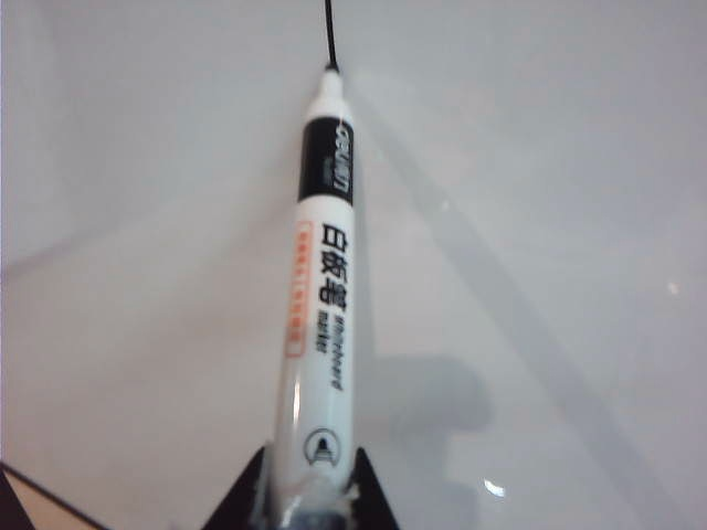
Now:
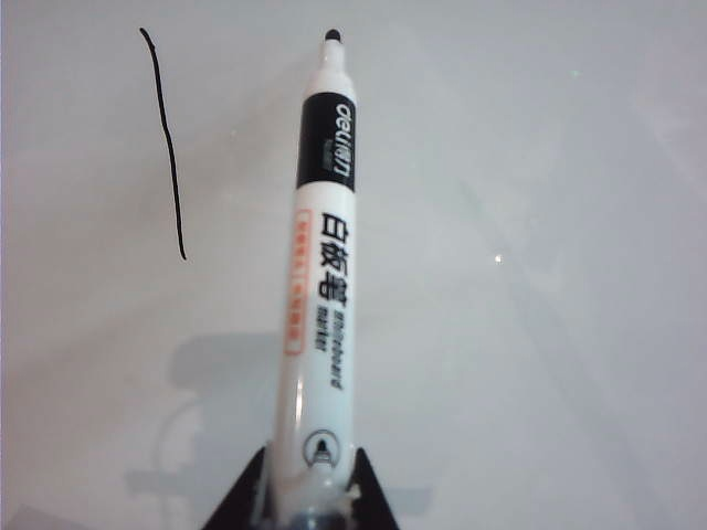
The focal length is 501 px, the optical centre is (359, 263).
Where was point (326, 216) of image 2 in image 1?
moved
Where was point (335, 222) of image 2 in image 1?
moved
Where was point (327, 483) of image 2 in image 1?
moved
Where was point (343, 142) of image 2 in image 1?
moved
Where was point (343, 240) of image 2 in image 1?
moved
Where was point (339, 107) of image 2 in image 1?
moved
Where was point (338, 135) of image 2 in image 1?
moved
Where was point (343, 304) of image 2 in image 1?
moved
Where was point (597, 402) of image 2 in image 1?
out of view
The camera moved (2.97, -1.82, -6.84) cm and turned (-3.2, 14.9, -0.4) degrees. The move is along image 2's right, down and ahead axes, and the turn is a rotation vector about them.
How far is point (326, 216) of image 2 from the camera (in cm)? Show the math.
In image 1: it moved, so can't triangulate
Estimated depth ≈ 11.4 cm
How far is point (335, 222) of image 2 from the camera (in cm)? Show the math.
In image 1: it moved, so can't triangulate
Estimated depth ≈ 11.4 cm
